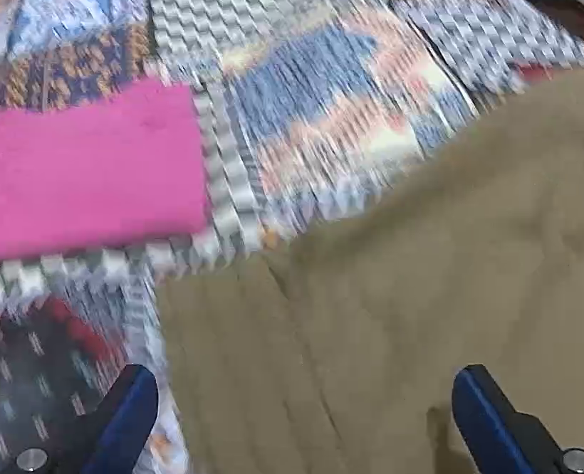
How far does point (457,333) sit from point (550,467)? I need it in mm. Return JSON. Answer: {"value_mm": 100}
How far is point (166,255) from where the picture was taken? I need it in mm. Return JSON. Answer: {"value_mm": 250}
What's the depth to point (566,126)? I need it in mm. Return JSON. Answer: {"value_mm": 246}
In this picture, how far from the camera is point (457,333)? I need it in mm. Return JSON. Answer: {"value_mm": 164}
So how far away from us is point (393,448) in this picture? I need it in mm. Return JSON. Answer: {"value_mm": 137}
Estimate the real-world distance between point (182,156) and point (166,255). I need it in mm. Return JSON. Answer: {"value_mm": 73}
